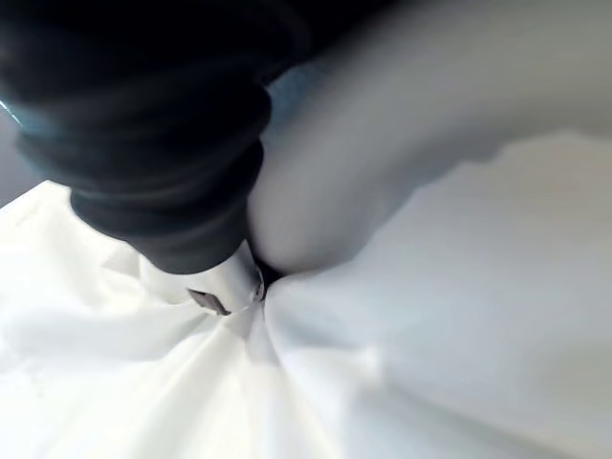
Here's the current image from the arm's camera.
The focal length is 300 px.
depth to point (540, 38): 0.115 m
nearer to lens (point (516, 17) / point (16, 43)): point (16, 43)
estimated depth of point (42, 117): 0.112 m
point (22, 88) distance from lens: 0.101 m
Euclidean point (42, 117)–point (36, 50): 0.028 m
point (44, 35) camera range: 0.089 m
point (36, 50) range from camera: 0.091 m
d(point (540, 38), point (16, 43)): 0.182 m
